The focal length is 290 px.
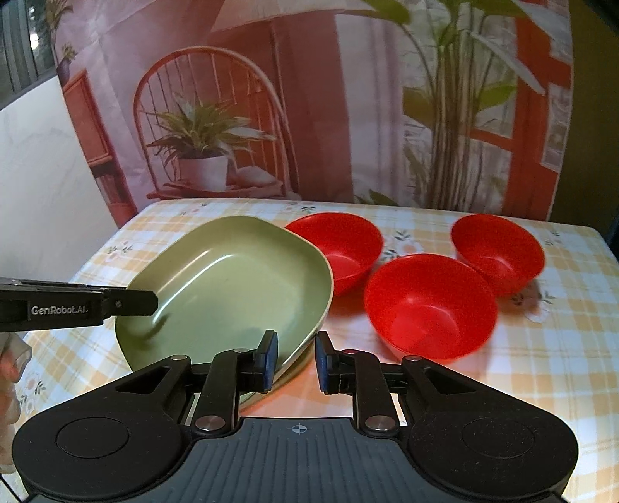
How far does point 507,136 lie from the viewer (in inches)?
13.46

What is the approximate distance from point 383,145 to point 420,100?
0.109m

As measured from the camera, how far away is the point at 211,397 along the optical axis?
0.219 ft

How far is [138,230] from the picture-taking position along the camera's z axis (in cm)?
52.1

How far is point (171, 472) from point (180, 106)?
2.184 feet

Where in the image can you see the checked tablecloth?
(561,387)

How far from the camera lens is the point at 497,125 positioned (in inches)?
13.41

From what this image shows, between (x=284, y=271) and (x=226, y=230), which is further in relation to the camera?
(x=226, y=230)

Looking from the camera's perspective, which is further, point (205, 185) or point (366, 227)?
point (205, 185)

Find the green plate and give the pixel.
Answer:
(232,294)

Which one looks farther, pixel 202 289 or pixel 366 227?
pixel 366 227

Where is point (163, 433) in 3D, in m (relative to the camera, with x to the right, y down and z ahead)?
(-0.028, 0.035, 0.049)

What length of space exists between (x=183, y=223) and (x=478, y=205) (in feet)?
1.785

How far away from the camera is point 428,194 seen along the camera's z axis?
48.6 centimetres

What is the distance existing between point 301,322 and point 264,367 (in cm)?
8.3

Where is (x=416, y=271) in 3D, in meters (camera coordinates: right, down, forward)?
(0.117, 0.001, 0.271)

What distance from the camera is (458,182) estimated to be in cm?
44.3

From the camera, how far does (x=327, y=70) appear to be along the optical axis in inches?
15.52

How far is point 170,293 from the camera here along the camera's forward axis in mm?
211
